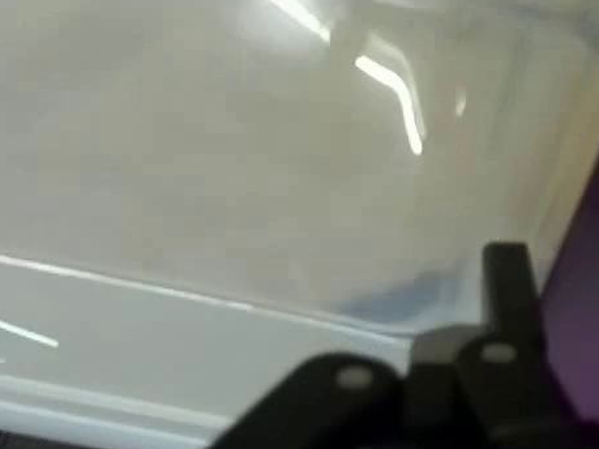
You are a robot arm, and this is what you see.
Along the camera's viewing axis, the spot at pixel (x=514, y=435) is 9.9 centimetres out.
